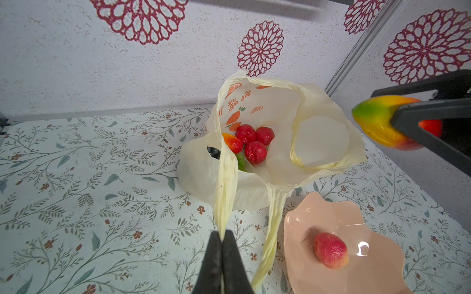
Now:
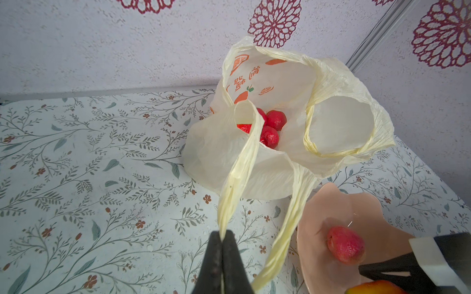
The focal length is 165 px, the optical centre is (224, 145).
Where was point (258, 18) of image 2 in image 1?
[246, 46]
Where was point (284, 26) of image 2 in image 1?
[269, 52]
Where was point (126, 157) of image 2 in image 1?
[125, 172]
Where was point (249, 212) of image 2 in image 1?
[241, 222]
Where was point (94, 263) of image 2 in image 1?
[93, 272]
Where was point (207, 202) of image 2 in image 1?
[201, 213]
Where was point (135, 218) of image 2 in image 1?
[133, 229]
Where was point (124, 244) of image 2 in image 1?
[122, 254]
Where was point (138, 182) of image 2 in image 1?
[137, 195]
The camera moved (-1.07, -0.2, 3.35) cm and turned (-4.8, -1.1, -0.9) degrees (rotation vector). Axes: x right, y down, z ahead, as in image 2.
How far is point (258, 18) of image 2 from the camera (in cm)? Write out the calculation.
In image 1: (246, 46)
Lens distortion: small, but non-square pixels can throw off triangulation
Depth by eye ≈ 45.5 cm
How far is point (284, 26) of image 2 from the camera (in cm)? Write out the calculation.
In image 1: (269, 52)
Lens distortion: small, but non-square pixels can throw off triangulation
Depth by eye ≈ 49.9 cm
